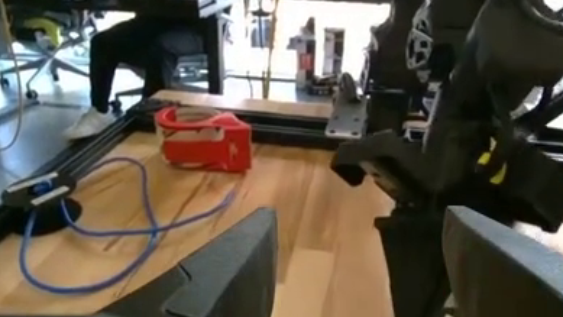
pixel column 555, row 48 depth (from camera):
283 millimetres
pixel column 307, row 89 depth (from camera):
3544 millimetres
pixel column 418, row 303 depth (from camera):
295 millimetres
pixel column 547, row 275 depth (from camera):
66 millimetres
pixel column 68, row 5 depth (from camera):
2126 millimetres
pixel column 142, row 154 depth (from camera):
646 millimetres
